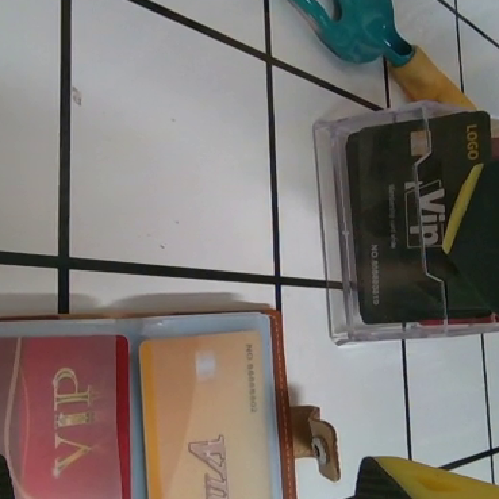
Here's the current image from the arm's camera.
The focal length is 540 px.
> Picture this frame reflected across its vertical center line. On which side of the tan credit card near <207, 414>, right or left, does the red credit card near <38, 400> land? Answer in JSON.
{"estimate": "right"}
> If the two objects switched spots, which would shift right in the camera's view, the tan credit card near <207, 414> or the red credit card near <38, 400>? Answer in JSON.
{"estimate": "the red credit card"}
